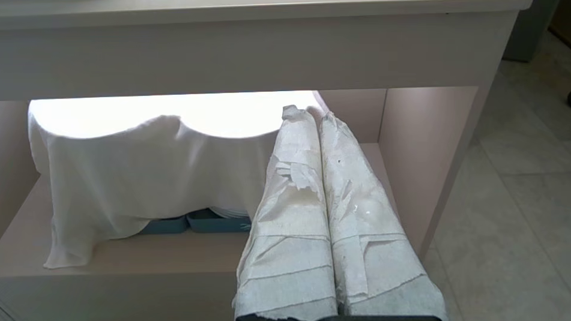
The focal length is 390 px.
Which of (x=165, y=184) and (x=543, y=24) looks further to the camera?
(x=543, y=24)

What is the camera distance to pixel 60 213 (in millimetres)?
707

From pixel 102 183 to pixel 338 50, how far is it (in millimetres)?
484

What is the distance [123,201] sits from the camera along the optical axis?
0.702 metres

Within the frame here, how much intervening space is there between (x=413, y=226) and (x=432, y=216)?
9.5 centimetres

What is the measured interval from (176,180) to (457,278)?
2.908ft

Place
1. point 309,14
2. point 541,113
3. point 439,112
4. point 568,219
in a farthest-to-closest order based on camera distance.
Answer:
point 541,113 > point 568,219 > point 439,112 > point 309,14

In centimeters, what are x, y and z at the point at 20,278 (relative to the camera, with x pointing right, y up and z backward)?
(-49.9, -22.1, -72.8)

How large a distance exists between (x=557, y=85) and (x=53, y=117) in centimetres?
203.4

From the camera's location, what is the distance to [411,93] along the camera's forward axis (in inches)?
27.59

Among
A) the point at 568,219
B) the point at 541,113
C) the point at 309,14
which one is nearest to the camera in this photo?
the point at 309,14

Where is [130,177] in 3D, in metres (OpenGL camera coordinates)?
(-0.269, -0.030, -0.675)

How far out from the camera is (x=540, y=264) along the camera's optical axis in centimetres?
117.0

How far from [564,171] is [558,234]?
31.4 centimetres

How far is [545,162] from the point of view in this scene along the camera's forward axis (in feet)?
4.821

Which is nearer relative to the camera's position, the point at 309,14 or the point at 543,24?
the point at 309,14

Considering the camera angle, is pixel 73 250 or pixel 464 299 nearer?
pixel 73 250

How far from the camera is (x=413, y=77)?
0.445 m

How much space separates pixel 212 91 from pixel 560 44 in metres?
2.276

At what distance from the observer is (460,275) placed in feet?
3.762

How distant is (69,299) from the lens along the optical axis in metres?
0.787

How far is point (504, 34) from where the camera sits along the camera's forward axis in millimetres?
406

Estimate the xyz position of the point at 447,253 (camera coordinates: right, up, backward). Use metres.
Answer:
(0.494, -0.285, -1.198)
